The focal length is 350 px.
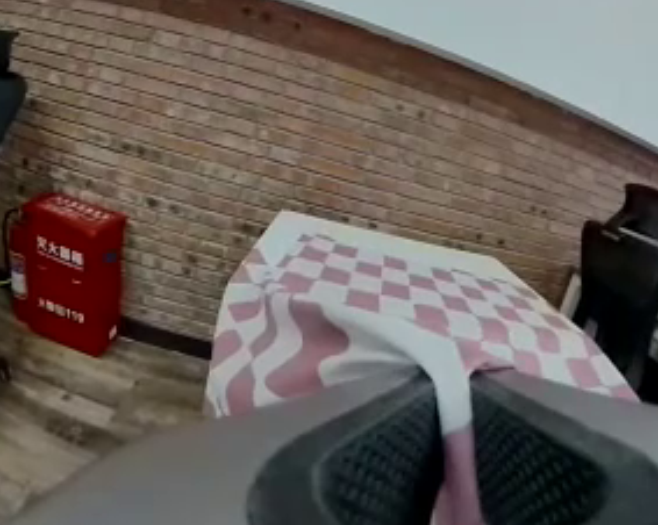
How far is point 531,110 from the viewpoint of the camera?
41.00 inches

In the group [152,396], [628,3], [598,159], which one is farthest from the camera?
[152,396]

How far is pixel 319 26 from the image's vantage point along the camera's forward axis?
1.037m

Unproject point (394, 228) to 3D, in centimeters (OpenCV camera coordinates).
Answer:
(23.2, -12.0, 127.3)

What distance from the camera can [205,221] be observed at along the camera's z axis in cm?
134.2

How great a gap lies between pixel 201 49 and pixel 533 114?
122.0 centimetres

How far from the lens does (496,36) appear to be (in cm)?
85.3

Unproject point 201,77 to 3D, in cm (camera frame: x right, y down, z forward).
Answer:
(-47.5, -60.7, 114.9)

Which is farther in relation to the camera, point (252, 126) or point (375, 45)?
point (252, 126)

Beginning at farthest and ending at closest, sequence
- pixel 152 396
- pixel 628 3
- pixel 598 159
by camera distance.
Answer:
pixel 152 396
pixel 598 159
pixel 628 3

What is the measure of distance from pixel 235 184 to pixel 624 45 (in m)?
1.502

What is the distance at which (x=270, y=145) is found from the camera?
1.208 metres

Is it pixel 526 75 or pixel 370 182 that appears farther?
pixel 370 182

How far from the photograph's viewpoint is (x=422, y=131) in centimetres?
112.7

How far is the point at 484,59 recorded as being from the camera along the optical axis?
89.0cm

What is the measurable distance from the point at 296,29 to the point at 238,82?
0.267 m

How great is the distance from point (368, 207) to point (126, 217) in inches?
36.71

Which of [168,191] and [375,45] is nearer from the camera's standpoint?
[375,45]

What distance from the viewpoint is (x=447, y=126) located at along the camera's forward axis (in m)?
1.108

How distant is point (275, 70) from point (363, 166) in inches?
17.55

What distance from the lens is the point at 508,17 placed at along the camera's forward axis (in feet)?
2.698

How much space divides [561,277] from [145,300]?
174.1 centimetres

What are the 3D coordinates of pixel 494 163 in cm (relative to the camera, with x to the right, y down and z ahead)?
(58.6, -35.3, 113.7)
